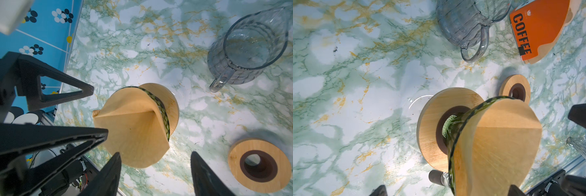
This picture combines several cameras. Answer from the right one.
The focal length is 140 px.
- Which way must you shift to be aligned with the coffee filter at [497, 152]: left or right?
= right
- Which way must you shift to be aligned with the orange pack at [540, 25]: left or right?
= right
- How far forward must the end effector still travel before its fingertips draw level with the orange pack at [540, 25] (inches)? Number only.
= 10.6
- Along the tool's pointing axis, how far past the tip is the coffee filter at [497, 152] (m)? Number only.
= 0.054
